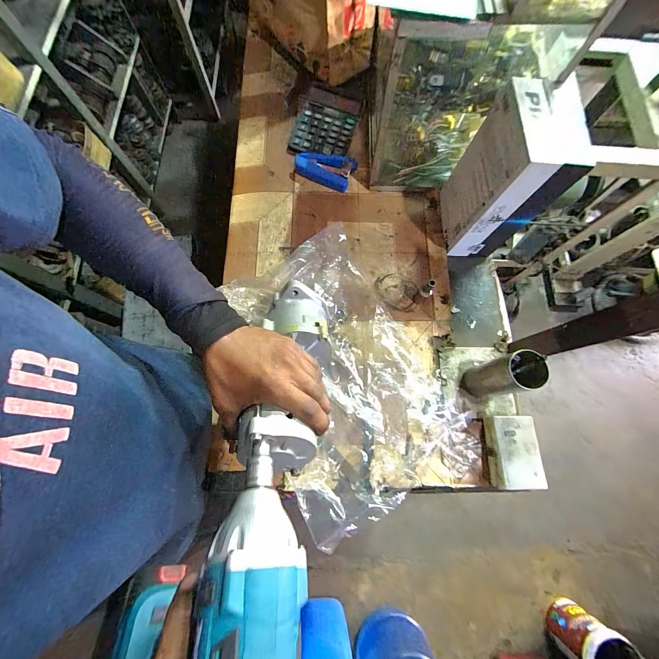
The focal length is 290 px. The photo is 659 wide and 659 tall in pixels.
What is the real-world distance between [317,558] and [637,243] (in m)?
1.825

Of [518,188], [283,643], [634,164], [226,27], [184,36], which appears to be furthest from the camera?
[226,27]

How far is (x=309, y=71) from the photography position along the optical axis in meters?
0.686

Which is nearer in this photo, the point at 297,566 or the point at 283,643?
the point at 283,643

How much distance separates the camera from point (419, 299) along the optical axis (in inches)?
20.23

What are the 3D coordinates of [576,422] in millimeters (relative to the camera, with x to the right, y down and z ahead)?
(1143, 432, 1335)

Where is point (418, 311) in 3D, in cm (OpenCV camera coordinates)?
(15.7, -3.1, 50.9)

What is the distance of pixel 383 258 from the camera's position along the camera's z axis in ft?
1.769

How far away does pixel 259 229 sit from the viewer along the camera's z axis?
540 mm

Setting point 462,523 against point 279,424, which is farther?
point 462,523

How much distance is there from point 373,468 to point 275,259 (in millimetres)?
385

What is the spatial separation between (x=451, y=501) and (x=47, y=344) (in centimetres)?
133.4

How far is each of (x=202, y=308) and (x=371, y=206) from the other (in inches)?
16.04

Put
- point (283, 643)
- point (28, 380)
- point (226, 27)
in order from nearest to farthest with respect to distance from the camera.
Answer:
point (283, 643) → point (28, 380) → point (226, 27)

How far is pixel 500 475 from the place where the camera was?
16.28 inches

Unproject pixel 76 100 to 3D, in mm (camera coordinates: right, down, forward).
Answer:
(-840, -760, 957)

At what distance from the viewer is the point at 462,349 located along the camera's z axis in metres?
0.491

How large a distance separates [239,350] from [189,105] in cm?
212.7

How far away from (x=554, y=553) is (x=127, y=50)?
2.867 meters

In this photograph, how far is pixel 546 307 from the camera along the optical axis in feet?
5.136

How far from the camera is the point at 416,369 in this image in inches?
18.60

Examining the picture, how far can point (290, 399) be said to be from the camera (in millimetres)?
275

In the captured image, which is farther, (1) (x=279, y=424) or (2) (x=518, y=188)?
(2) (x=518, y=188)
